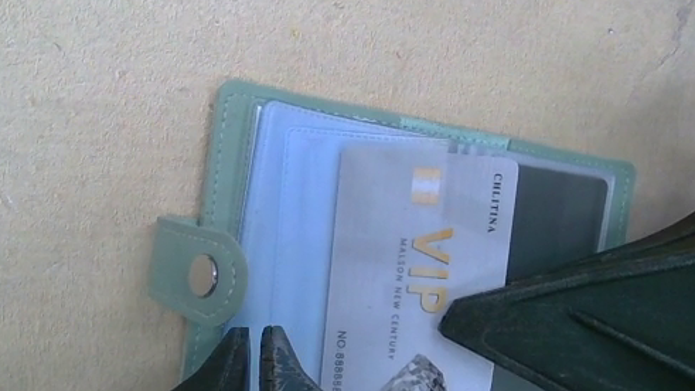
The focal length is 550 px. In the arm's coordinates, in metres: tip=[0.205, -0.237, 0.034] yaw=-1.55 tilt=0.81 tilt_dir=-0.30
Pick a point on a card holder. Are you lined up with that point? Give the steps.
Card holder: pixel (198, 267)
Going straight down, the gripper lands at: (236, 323)
Offset right in the picture ≈ -0.015 m
Offset up in the picture ≈ 0.020 m
Picture right, in the arm's axes = (cos(yaw), sin(yaw)) = (cos(-1.55), sin(-1.55)) = (0.021, -1.000)
Picture up, in the arm's axes = (-sin(yaw), cos(yaw)) = (1.000, 0.021)
Move = offset right · picture right + offset up · picture up = -0.015 · (0.021, -1.000) + 0.020 · (1.000, 0.021) = (0.020, 0.015) m
New position = tip + move = (0.205, -0.237) + (0.020, 0.015) = (0.225, -0.222) m
Distance to move = √(0.020² + 0.015²) = 0.025 m
Lined up (within 0.02 m)? 0.025 ≥ 0.02, so no
